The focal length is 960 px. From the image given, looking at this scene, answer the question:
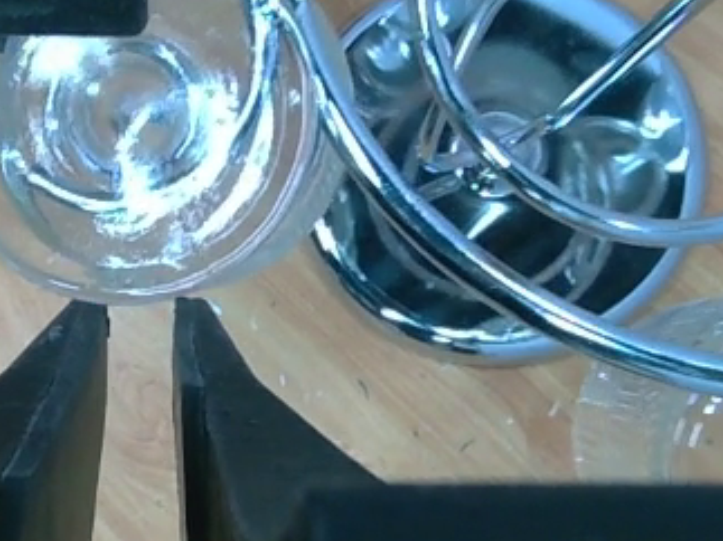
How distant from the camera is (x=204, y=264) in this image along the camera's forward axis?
5.62 inches

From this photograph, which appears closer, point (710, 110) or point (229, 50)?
point (229, 50)

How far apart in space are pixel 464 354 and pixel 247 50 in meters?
0.238

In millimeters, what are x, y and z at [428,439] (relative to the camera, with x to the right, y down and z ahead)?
(22, 61, 366)

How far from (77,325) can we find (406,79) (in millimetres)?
254

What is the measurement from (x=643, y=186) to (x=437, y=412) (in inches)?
4.23

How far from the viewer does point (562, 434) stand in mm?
367

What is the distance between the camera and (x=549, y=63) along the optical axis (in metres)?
0.361

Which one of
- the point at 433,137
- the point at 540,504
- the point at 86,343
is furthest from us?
the point at 433,137

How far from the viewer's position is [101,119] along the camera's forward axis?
0.449 feet

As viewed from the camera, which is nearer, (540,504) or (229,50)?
(540,504)

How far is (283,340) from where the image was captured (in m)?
0.368

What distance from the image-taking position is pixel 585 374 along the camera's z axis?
1.210ft

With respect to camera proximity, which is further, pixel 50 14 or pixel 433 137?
pixel 433 137

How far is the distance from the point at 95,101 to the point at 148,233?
21 mm

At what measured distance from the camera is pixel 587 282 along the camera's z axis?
13.93 inches

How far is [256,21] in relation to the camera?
0.443 feet

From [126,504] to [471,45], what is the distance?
0.213 metres

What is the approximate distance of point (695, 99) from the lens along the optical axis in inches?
14.80

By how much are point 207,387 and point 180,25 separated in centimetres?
5.8

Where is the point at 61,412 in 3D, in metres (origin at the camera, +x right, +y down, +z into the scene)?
(-0.030, 0.014, 0.095)

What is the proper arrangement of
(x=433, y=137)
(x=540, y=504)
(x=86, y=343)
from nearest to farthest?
(x=540, y=504), (x=86, y=343), (x=433, y=137)

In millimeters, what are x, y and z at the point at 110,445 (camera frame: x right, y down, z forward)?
(-97, 68, 364)
